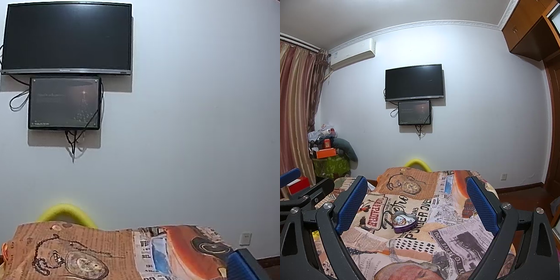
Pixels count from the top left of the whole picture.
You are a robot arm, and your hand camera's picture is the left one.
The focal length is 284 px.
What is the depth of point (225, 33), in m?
1.587
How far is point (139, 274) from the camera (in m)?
0.785
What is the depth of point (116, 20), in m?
1.450
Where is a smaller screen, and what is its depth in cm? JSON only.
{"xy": [64, 102], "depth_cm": 148.7}
